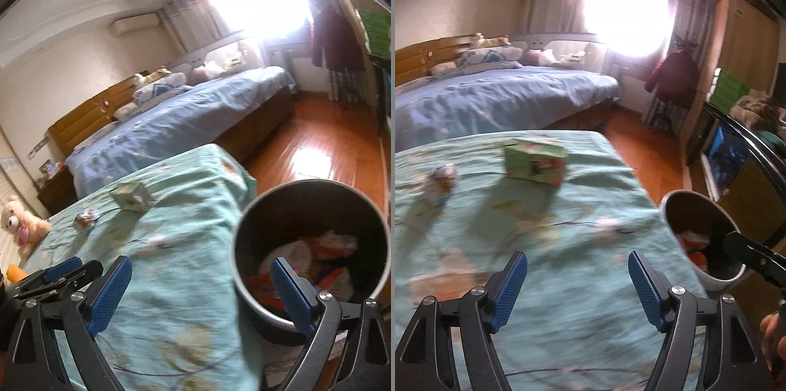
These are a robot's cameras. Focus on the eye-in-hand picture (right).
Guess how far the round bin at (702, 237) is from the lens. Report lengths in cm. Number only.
35.4
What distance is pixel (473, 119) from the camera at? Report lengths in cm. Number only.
41.5
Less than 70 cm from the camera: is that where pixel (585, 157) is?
yep
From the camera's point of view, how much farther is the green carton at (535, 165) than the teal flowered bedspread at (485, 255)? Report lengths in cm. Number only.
7.5
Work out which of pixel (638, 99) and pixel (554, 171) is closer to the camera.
pixel (554, 171)
